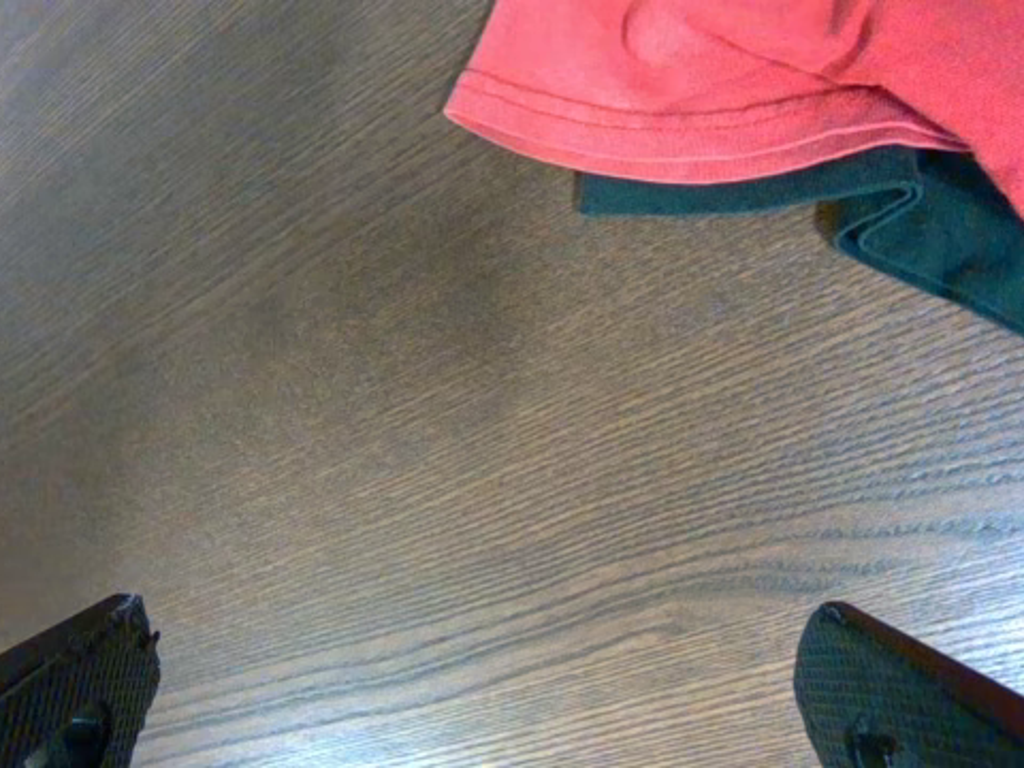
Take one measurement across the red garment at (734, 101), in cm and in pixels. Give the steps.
Actual span ≈ 14.1 cm
Opposite edges: (469, 66), (941, 129)
Apparent span = √((941 - 469)² + (129 - 66)²) = 476 px
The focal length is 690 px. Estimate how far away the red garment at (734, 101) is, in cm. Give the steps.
Distance from the camera = focal length · actual span / apparent span = 690 · 14.1 / 476 = 20.4 cm
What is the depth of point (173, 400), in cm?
29.6
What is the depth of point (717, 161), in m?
0.204
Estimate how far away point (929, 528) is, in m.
0.194
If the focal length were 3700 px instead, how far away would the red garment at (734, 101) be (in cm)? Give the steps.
Distance from the camera = focal length · actual span / apparent span = 3700 · 14.1 / 476 = 109.6 cm
